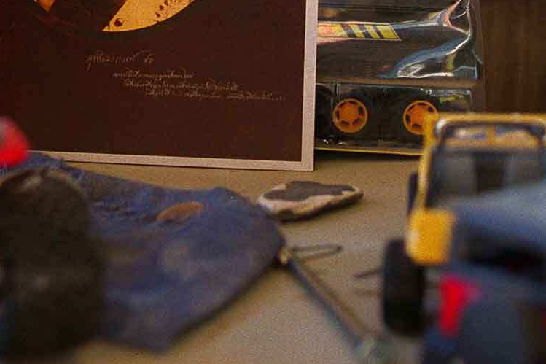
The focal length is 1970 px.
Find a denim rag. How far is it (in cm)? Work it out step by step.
Location: (169, 253)
Opposite edges: (25, 163), (259, 276)
Apparent span = √((259 − 25)² + (276 − 163)²) = 260 px
True span ≈ 11.6 cm
Depth = focal length × true span ÷ apparent span = 1970 × 11.6 ÷ 260 = 87.9 cm
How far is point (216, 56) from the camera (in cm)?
101.8
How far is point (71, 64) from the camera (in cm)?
101.7
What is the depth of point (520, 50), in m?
1.281
